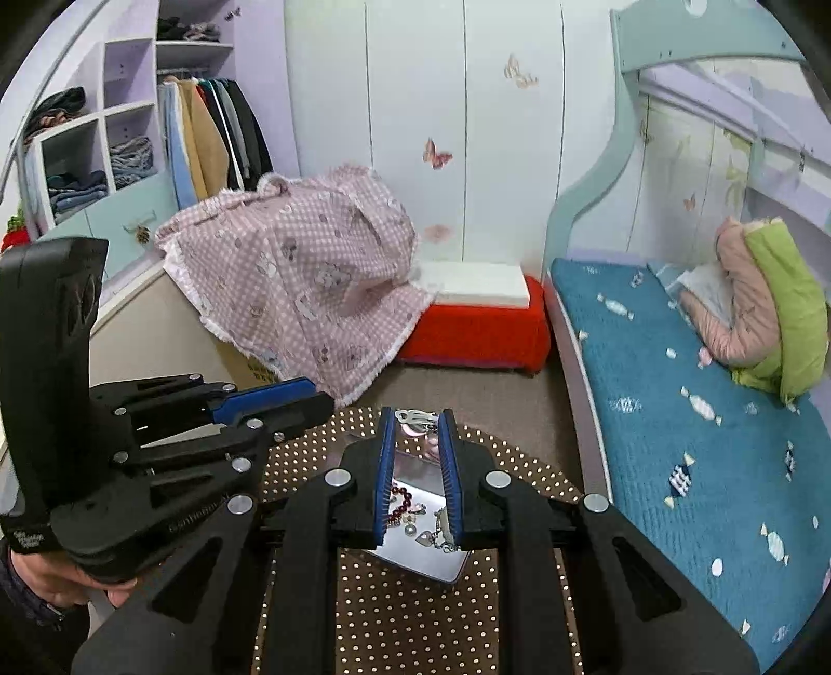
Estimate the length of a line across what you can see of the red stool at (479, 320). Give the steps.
Actual size ~ 49.9 cm
Endpoints: (422, 316), (548, 326)
Size in pixels = sqrt((548 - 422)**2 + (326 - 316)**2) = 126 px
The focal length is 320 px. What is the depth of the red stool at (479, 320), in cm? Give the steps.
Depth = focal length * actual size / size in pixels = 320 * 49.9 / 126 = 126.7 cm
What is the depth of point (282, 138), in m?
1.116
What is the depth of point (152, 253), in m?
0.762
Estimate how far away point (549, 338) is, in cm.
122.2
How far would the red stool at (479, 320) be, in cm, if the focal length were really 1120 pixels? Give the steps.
Depth = focal length * actual size / size in pixels = 1120 * 49.9 / 126 = 443.6 cm
